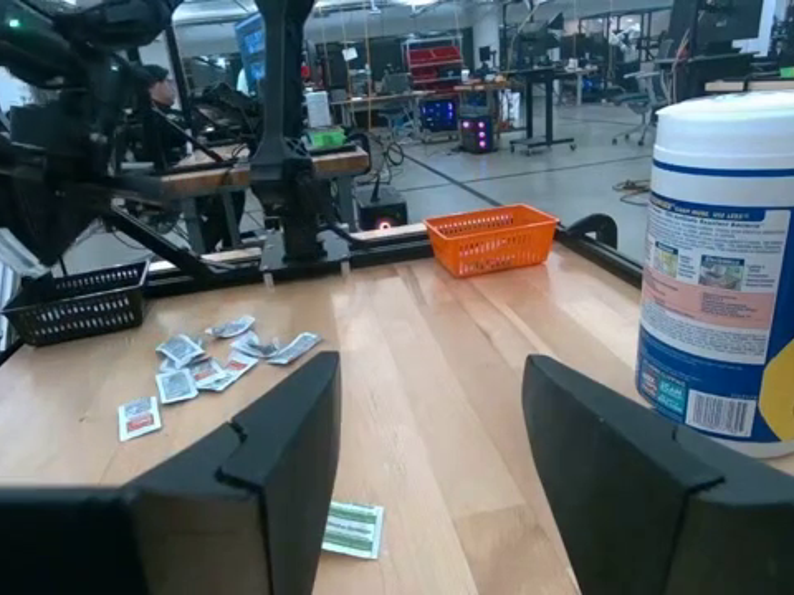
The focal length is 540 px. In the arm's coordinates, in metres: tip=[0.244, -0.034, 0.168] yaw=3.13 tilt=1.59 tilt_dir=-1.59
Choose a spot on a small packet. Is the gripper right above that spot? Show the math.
Small packet: at (139, 412)
Where the gripper would land: below the picture
Offset right in the picture ≈ -0.234 m
Offset up in the picture ≈ 0.306 m
Picture right, in the arm's axes = (cos(yaw), sin(yaw)) = (cos(3.13), sin(3.13)) = (-1.000, 0.012)
Picture up, in the arm's axes = (-sin(yaw), cos(yaw)) = (-0.012, -1.000)
Move = offset right × picture right + offset up × picture up = -0.234 × (-1.000, 0.012) + 0.306 × (-0.012, -1.000) = (0.230, -0.309) m
Target = tip + move = (0.244, -0.034) + (0.230, -0.309) = (0.474, -0.343) m
Length of the move = √(0.230² + (-0.309)²) = 0.385 m
Lined up (within 0.02 m)? 0.385 ≥ 0.02, so no
